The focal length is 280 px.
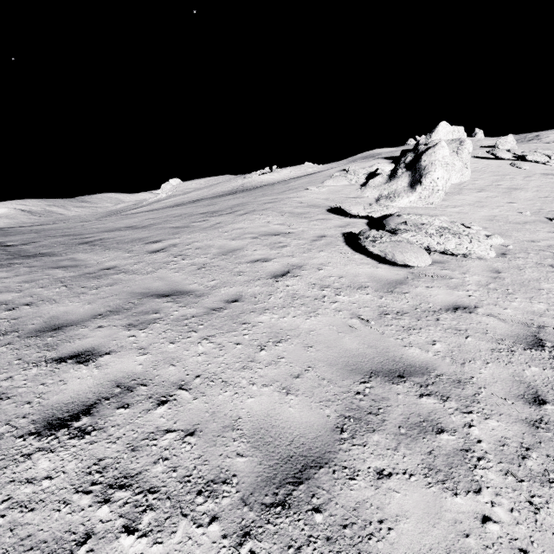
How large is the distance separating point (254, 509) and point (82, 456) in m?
1.52

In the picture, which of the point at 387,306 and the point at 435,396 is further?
the point at 387,306

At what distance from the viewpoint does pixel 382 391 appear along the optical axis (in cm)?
304

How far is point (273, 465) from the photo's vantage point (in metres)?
2.30

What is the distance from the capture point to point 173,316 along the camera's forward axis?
4488 millimetres

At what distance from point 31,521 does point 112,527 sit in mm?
581

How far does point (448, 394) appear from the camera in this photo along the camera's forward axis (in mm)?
3023

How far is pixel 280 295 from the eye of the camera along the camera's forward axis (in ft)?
16.6

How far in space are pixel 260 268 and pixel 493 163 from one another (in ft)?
61.7

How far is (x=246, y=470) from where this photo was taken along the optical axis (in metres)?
2.26

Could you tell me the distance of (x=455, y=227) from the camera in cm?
782

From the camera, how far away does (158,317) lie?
4.48m

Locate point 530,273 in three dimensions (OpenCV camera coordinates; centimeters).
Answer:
(563, -7, 616)

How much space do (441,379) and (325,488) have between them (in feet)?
6.33

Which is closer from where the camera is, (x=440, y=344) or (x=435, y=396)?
(x=435, y=396)

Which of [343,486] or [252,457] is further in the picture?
[252,457]

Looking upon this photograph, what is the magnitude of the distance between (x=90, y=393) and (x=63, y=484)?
0.97 meters

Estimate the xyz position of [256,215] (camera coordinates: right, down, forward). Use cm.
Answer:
(-76, -229, 1038)

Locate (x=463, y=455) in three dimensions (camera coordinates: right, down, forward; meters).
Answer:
(1.62, 1.55, 2.40)

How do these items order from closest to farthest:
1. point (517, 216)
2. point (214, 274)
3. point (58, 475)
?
point (58, 475)
point (214, 274)
point (517, 216)

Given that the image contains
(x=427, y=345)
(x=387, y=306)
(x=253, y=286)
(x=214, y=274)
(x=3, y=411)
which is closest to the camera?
(x=3, y=411)

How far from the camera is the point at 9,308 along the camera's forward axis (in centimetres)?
496

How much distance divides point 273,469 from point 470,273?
234 inches
